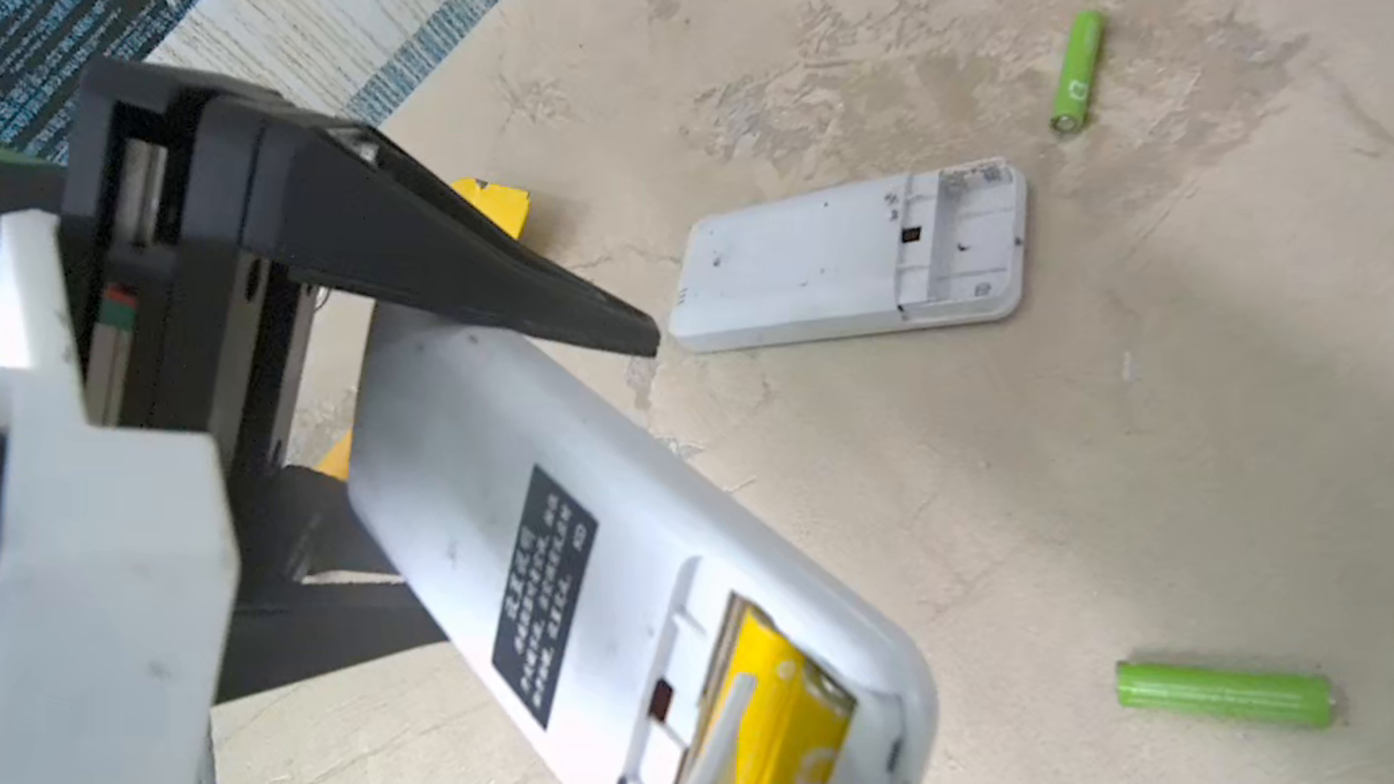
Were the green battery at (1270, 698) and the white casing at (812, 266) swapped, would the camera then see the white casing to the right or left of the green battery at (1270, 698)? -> right
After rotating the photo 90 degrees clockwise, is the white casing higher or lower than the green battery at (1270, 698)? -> higher
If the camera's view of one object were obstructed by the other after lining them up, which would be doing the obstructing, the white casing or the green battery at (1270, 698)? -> the green battery
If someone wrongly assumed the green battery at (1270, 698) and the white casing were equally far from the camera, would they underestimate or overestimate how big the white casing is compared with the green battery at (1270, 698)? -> underestimate
